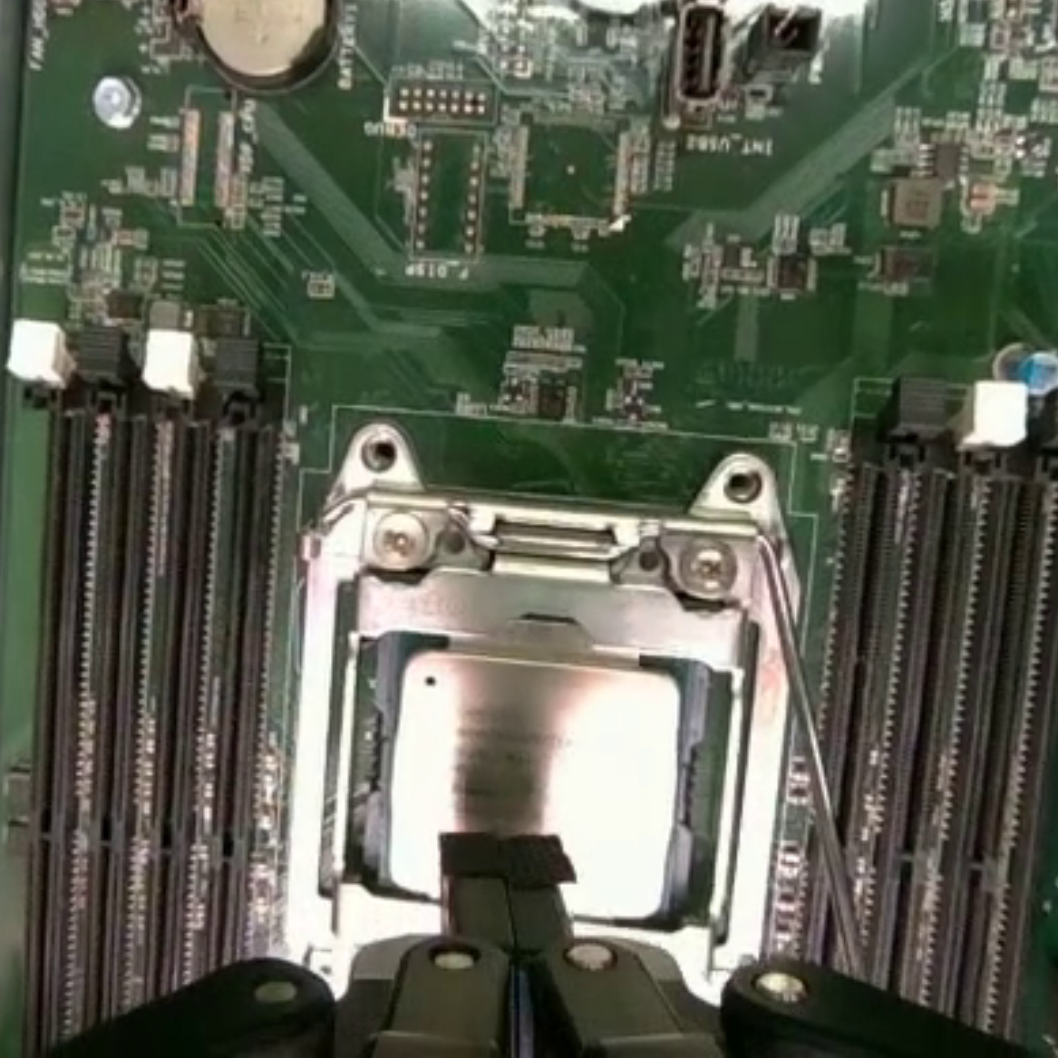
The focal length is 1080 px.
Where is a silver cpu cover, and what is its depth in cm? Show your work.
Location: (526, 664)
Endpoints: (299, 702), (788, 729)
Size in the image = √((788 - 299)² + (729 - 702)²) = 490 px
Physical size ≈ 7.6 cm
Depth = focal length · physical size / size in the image = 1080 · 7.6 / 490 = 16.8 cm
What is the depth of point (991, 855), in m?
0.161
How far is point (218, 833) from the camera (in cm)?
17.5
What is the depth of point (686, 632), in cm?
16.1
